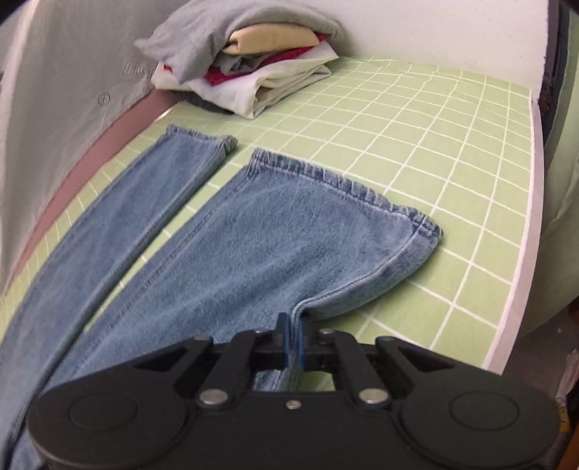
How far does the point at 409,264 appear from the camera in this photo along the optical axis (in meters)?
0.172

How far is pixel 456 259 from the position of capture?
17.4cm

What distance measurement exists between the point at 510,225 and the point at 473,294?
0.261 ft

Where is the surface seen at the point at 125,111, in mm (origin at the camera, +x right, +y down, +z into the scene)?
(-372, -287, 495)

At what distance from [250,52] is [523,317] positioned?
1.449ft

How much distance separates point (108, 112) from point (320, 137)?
49.8 cm

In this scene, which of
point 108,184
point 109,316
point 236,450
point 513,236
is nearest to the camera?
point 236,450

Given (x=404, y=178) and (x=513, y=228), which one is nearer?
(x=513, y=228)

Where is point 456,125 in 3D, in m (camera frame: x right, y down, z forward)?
(0.202, -0.138, 0.270)

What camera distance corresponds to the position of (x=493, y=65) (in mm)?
302

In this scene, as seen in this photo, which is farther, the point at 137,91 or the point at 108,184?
the point at 137,91

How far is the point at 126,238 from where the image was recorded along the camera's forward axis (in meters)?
0.286

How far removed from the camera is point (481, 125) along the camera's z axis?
262mm

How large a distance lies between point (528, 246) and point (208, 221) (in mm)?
292

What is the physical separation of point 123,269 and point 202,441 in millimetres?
274

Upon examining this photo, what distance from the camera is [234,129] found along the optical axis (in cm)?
37.9

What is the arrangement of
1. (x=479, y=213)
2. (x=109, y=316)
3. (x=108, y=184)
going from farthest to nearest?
1. (x=108, y=184)
2. (x=109, y=316)
3. (x=479, y=213)

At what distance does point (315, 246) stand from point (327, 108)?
0.238 meters

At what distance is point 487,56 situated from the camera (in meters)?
0.298

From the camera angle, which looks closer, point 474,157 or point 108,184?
point 474,157

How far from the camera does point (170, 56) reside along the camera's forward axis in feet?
1.134

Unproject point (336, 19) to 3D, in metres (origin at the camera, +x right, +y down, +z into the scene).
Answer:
(0.092, -0.451, 0.430)

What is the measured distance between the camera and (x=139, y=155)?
416mm
